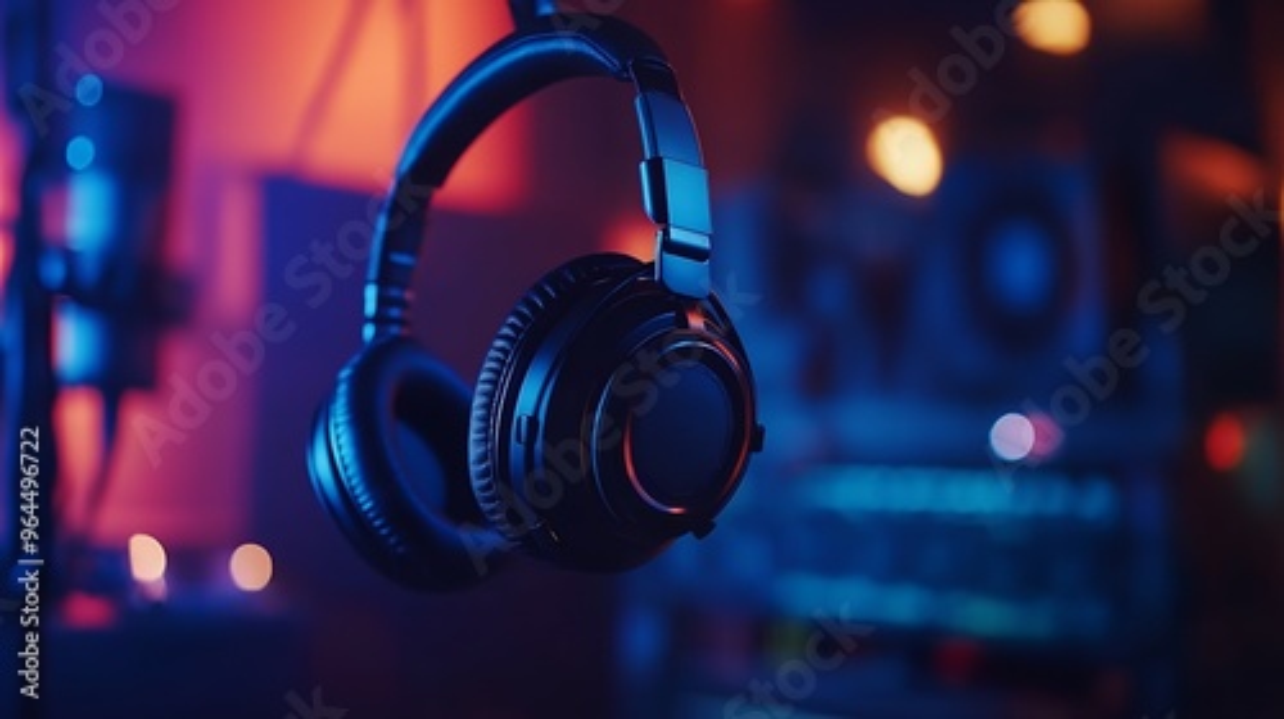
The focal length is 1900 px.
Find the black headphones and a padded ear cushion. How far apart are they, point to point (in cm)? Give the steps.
Black headphones: pixel (555, 371), depth ≈ 61.3 cm
Padded ear cushion: pixel (502, 363), depth ≈ 62.2 cm
Gap across the image ≈ 1.8 cm
Depth gap = 62.2 − 61.3 = 0.9 cm
Distance = √(gap across the image² + depth gap²) = √(1.8² + 0.9²) = 2.0 cm
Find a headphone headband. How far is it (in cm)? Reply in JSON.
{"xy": [504, 93], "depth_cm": 70.2}
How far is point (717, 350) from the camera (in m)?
0.637
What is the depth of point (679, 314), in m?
0.636
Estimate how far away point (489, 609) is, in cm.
87.1
